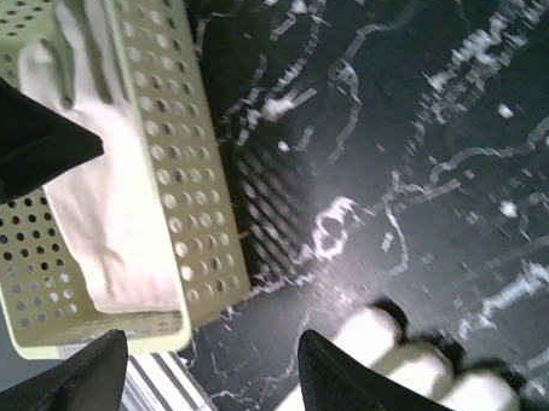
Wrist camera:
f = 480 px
Does the part of the fabric at 105,206 lie within pixel columns width / 2 to width? No.
Going by the picture, should the basket at 52,317 be shifted left or right to make it less off-centre? Right.
